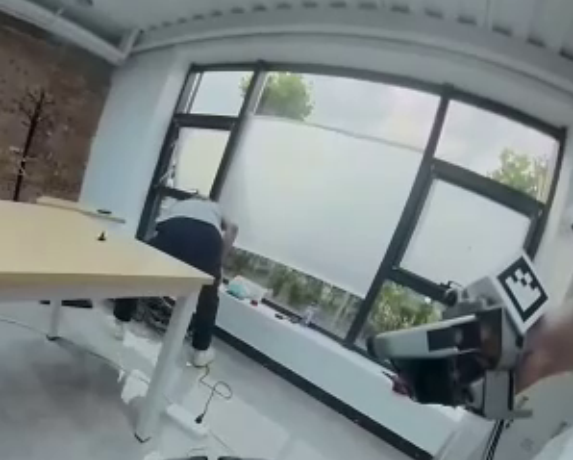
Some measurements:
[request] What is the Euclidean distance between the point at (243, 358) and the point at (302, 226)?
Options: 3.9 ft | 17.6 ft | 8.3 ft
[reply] 3.9 ft
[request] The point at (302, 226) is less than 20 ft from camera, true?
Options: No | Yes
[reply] Yes
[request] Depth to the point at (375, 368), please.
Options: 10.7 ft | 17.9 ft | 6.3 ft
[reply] 6.3 ft
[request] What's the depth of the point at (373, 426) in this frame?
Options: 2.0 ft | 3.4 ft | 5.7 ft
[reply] 5.7 ft
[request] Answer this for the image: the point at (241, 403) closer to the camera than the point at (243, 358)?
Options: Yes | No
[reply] Yes
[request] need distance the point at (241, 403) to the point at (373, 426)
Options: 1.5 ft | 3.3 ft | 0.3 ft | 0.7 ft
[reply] 3.3 ft
